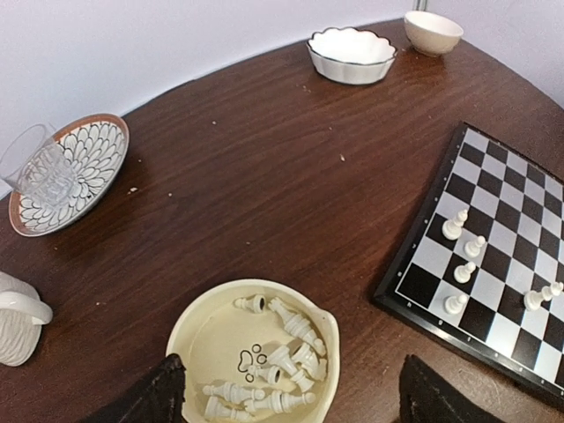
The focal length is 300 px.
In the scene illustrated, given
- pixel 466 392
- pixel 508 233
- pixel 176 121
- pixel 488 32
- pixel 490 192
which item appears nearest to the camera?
pixel 466 392

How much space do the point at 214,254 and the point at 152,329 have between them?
94 millimetres

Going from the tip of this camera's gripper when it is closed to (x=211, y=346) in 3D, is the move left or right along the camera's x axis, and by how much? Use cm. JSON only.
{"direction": "left", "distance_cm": 6.5}

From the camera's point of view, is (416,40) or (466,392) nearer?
(466,392)

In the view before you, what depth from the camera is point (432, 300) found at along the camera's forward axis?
0.23 meters

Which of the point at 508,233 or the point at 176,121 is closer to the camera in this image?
the point at 508,233

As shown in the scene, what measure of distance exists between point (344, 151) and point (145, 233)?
242 mm

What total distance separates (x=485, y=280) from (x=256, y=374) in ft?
0.71

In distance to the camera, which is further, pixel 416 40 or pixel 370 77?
pixel 416 40

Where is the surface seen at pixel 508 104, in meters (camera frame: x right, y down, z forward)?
(0.381, -0.201, 0.393)

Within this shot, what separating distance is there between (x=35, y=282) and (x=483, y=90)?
73.1 centimetres

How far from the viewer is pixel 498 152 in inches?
12.23

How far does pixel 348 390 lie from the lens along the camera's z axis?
207 millimetres

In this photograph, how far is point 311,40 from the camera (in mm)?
415

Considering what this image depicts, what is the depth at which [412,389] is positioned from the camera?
8.0cm

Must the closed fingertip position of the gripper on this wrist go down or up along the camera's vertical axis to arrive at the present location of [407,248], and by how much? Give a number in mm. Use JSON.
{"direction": "up", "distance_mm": 28}

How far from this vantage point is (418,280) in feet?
0.77

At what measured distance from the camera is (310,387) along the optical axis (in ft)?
0.64

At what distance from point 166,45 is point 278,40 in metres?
0.22

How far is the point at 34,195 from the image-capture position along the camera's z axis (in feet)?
0.88

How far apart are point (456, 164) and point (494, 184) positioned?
0.05 m

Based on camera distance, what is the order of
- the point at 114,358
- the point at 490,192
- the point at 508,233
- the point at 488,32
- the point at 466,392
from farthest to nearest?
the point at 488,32
the point at 490,192
the point at 508,233
the point at 114,358
the point at 466,392

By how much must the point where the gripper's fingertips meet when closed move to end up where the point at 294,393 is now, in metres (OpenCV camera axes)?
(0.002, 0.075, 0.102)

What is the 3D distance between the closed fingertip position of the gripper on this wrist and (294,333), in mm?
126

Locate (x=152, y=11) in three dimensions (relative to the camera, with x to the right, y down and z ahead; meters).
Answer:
(-0.208, -0.316, 0.341)

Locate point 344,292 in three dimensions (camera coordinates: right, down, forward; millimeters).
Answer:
(47, 63, 251)

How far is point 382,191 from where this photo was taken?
30.5 cm
